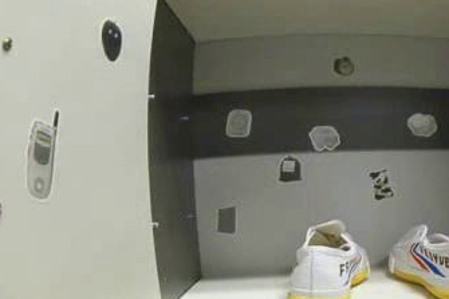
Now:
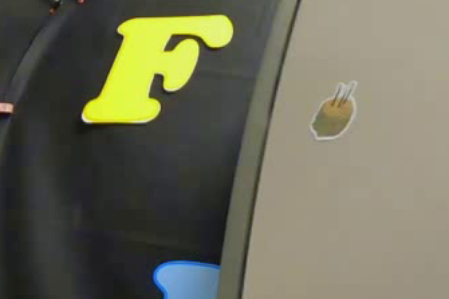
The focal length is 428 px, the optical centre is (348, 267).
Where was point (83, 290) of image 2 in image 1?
hidden
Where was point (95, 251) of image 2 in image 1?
hidden
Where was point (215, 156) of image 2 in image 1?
hidden
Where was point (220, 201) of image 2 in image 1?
hidden
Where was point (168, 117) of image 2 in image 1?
hidden
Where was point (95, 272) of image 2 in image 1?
hidden
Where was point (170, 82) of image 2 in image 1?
hidden
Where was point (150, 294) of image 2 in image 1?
hidden
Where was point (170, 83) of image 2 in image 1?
hidden
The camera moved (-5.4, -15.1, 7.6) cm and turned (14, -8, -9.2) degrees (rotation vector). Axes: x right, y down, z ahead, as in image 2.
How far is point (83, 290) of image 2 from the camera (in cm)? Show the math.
In image 1: hidden, so can't triangulate
Depth: about 66.5 cm
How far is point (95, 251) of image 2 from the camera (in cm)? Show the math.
In image 1: hidden, so can't triangulate
Depth: about 67.4 cm
